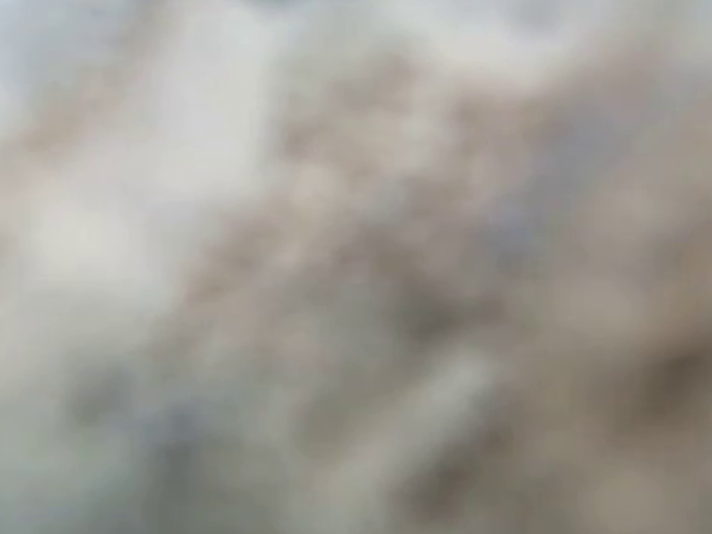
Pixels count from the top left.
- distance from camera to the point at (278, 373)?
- approx. 76mm
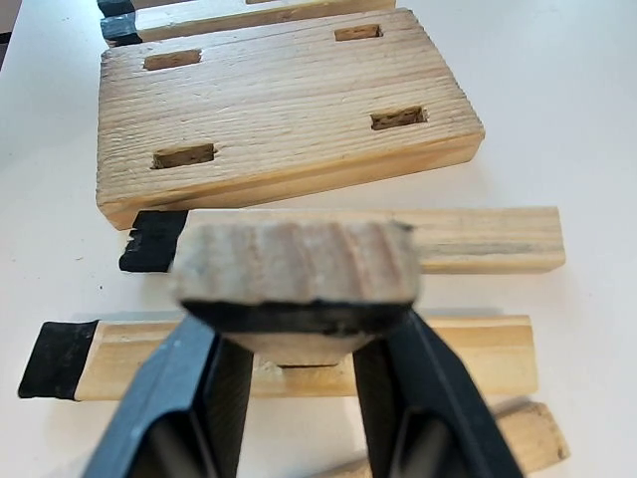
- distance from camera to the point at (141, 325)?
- approx. 136mm
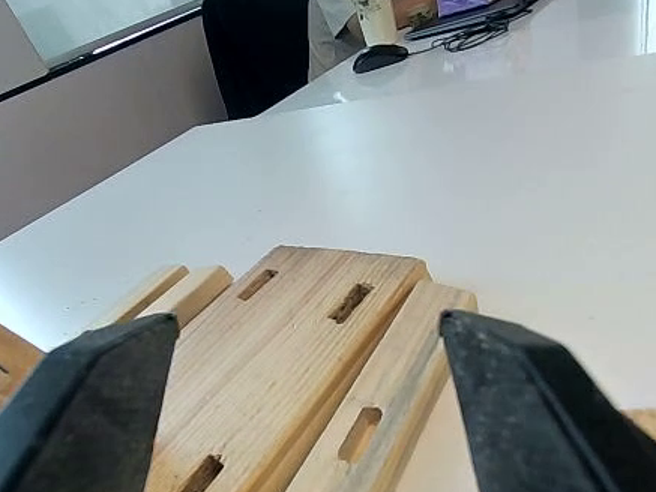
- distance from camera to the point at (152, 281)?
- approx. 389mm
